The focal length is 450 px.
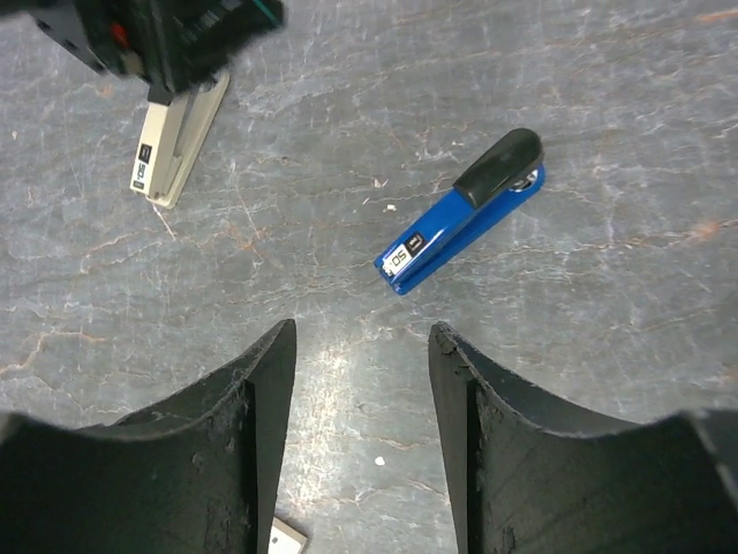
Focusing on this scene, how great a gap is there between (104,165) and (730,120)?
1.837 feet

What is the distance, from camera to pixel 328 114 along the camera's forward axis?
1.354ft

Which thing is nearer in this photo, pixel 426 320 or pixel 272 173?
pixel 426 320

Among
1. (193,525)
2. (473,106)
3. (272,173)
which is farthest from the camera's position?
(272,173)

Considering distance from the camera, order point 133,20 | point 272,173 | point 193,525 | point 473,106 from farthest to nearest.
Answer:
point 272,173, point 473,106, point 133,20, point 193,525

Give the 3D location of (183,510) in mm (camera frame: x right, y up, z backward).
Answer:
(-25, -32, -62)

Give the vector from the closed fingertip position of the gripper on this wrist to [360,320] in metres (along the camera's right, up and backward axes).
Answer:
(-0.003, -0.017, -0.222)

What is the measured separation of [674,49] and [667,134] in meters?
0.07

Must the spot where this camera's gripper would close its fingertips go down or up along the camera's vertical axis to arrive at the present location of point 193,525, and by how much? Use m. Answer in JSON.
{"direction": "down", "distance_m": 0.019}

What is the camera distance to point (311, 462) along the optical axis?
0.36m

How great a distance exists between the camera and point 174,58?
173 mm

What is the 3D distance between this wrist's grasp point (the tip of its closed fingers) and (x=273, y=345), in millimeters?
37

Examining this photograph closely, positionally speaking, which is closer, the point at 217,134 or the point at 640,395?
the point at 640,395

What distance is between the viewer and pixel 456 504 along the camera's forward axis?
0.368 feet

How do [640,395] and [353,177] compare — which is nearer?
[640,395]

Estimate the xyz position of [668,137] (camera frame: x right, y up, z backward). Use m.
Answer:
(0.227, 0.106, -0.337)

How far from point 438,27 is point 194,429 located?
16.70 inches

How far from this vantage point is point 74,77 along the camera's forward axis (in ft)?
1.65

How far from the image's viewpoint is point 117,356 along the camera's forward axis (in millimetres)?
424

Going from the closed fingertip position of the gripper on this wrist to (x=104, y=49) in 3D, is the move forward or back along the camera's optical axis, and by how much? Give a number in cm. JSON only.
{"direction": "forward", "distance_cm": 2.4}

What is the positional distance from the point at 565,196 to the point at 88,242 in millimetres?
452

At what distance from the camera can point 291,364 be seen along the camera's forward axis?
14.8cm

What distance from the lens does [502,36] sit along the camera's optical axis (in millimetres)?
384

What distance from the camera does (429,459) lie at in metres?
0.34

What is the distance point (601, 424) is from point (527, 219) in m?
0.30

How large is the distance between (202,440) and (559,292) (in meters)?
0.32

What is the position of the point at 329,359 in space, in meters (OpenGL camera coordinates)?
(-0.031, -0.066, -0.372)
